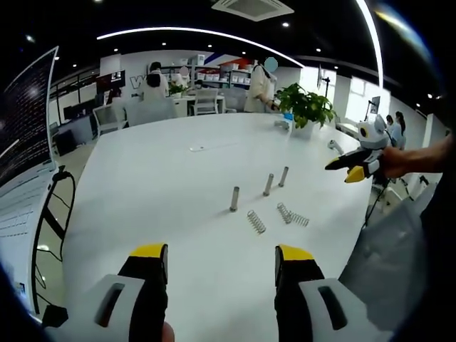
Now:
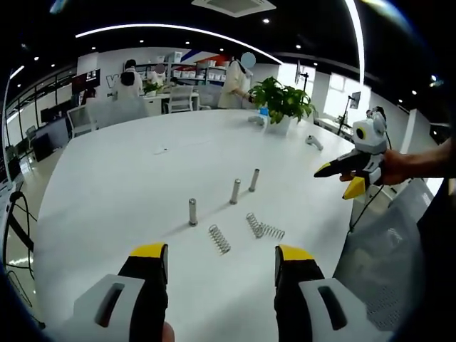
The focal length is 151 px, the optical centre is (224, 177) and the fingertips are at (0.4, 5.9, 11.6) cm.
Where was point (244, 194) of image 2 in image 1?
[275, 188]
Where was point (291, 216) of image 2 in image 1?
[316, 207]
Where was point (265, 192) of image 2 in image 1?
[293, 187]
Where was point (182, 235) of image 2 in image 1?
[222, 219]
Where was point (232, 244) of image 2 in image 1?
[266, 227]
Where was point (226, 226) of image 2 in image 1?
[261, 212]
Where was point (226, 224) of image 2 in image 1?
[261, 211]
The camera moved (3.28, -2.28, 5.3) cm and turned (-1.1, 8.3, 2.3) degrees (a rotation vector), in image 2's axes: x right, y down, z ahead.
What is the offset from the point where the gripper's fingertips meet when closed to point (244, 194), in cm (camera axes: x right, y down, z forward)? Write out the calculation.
In image 1: (275, 188)
Lens distortion: small
Without the rotation = (275, 188) rotated by (1.1, -8.3, -2.3) degrees = (252, 183)
Shift in y = 183 − 194 = -11 px
Pixels from centre = 183 − 177 = 6 px
Depth = (focal length × move down − pixels from centre × move ahead) ÷ shift = (151 × (-2.28) − 6 × 5.3) ÷ (-11) = (-344.28 − 31.8) ÷ (-11) = -376.08 ÷ (-11) = 34.2 cm
Right of the camera ≈ 4.7 cm
Down from the camera ≈ 4.0 cm
Offset = (right, down, depth) − fingertips = (4.7, 4.0, 34.2) − (0.4, 5.9, 11.6) = (4.3, -1.9, 22.6) cm
Is that point where the fingertips would close? no
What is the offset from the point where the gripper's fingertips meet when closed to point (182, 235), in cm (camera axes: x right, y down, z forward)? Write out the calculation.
In image 1: (222, 219)
Lens distortion: too large to triangulate
Estimated depth ≈ 24.1 cm
Right of the camera ≈ -7.3 cm
Down from the camera ≈ 10.1 cm
Offset = (right, down, depth) − fingertips = (-7.3, 10.1, 24.1) − (0.4, 5.9, 11.6) = (-7.7, 4.2, 12.5) cm
Is that point where the fingertips would close? no
